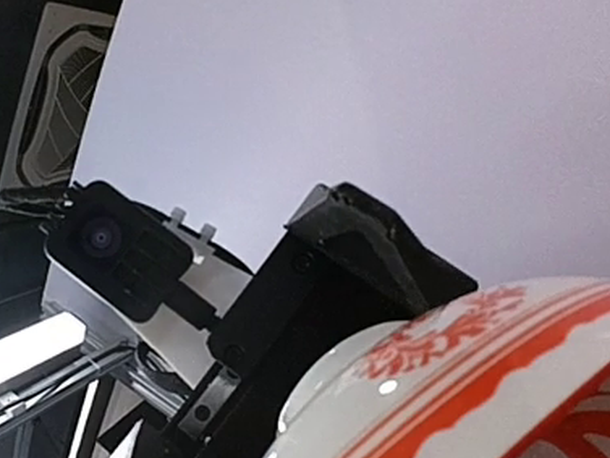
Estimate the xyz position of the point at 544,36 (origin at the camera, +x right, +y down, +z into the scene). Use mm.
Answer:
(270, -212, 549)

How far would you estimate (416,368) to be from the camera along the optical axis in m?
0.07

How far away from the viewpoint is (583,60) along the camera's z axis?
0.54m

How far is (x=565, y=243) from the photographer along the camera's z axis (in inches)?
22.88

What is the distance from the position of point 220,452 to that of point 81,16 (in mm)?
2160

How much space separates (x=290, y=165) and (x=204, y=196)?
0.433ft

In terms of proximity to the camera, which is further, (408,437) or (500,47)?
(500,47)

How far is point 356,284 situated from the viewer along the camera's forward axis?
0.623 ft

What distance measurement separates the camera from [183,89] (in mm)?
713

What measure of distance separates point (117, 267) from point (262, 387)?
7.1 cm

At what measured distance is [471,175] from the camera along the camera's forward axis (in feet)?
1.99

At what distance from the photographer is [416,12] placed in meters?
0.59

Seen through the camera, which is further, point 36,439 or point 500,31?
point 36,439

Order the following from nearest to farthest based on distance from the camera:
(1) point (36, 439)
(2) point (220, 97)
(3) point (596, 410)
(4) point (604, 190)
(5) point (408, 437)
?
1. (5) point (408, 437)
2. (3) point (596, 410)
3. (4) point (604, 190)
4. (2) point (220, 97)
5. (1) point (36, 439)

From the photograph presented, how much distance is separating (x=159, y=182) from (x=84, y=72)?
1570 mm

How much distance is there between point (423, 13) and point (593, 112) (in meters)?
0.22

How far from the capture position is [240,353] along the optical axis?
0.18 m

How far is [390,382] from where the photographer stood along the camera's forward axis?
0.07m

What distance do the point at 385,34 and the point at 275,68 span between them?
5.66 inches

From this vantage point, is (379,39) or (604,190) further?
(379,39)

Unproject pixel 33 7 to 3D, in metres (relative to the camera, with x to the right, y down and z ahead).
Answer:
(-1.114, -0.954, 1.984)

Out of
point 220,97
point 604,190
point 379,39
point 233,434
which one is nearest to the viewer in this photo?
point 233,434

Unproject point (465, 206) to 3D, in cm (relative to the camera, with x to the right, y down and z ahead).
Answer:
(18.5, -2.7, 61.7)
